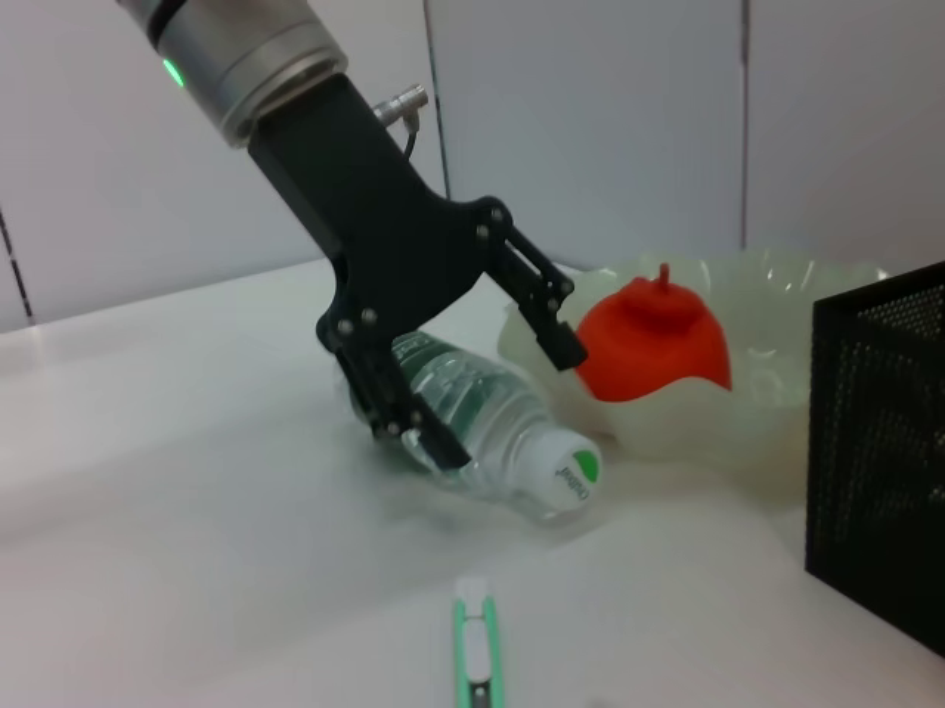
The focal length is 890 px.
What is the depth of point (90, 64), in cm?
72.5
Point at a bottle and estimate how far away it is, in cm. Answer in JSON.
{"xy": [533, 465], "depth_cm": 36.7}
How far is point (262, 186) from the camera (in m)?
0.81
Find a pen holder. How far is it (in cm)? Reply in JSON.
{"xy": [877, 390], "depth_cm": 28.7}
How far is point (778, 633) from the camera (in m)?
0.31
